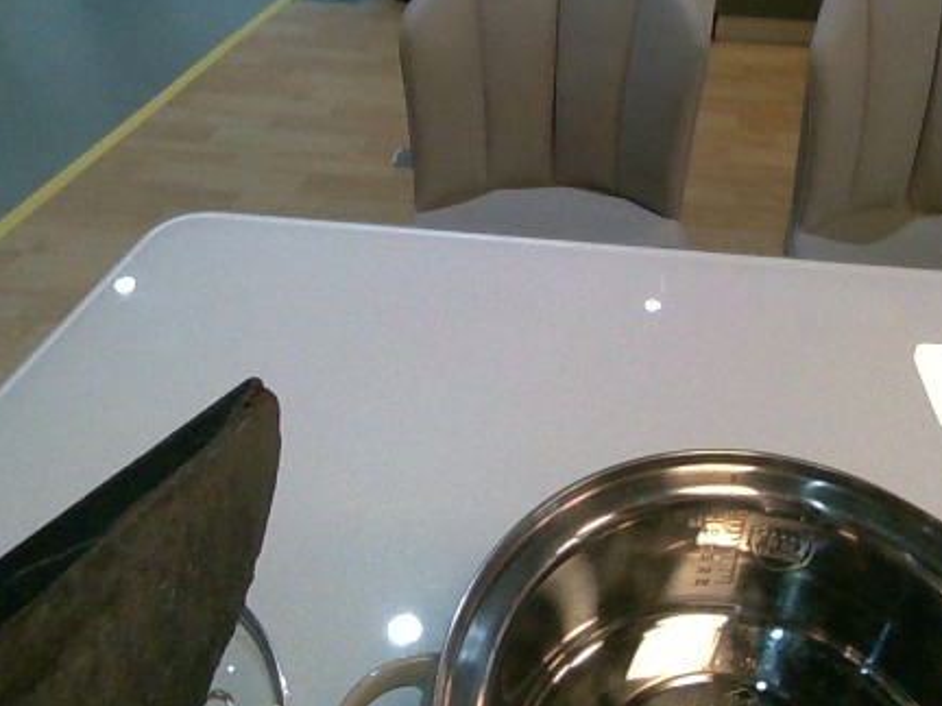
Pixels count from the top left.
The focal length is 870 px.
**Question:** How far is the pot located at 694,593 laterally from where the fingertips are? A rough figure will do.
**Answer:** Right 6 centimeters

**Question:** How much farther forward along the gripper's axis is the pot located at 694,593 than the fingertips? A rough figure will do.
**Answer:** 19 centimeters

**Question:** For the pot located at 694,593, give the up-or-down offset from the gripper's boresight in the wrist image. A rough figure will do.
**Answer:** Down 27 centimeters

